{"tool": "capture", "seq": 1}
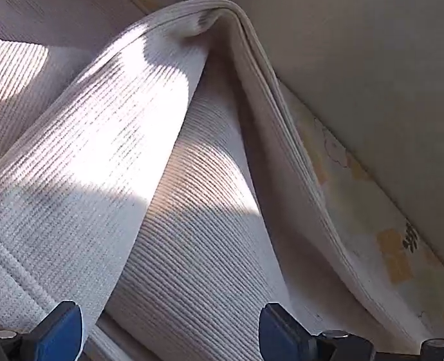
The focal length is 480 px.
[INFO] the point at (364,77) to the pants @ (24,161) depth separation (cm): 22.8
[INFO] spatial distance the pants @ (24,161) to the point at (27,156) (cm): 0.2
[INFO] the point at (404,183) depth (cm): 43.5
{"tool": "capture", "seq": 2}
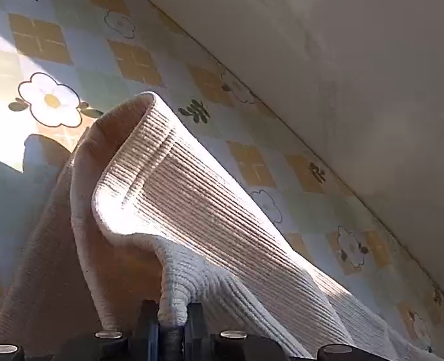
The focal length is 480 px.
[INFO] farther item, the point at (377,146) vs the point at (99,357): point at (377,146)
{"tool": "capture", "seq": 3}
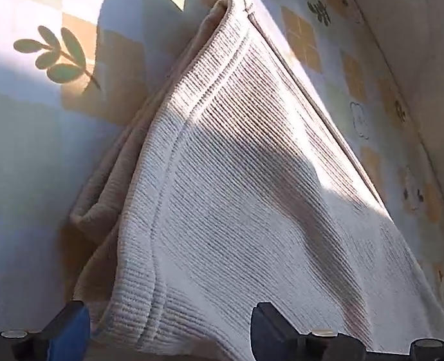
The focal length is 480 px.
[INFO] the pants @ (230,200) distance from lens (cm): 28.6
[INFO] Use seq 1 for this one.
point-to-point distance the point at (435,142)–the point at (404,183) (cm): 5.8
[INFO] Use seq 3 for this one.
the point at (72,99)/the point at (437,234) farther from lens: point at (437,234)
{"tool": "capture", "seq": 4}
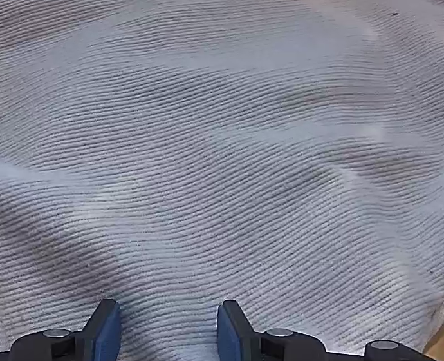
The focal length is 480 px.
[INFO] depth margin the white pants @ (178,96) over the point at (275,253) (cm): 4.3
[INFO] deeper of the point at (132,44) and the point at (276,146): point at (132,44)
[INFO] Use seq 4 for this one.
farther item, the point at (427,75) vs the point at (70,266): point at (427,75)
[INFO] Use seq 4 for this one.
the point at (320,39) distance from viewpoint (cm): 23.9
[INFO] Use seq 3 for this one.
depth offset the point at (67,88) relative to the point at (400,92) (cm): -39.4
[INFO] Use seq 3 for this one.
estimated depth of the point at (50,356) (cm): 9.5
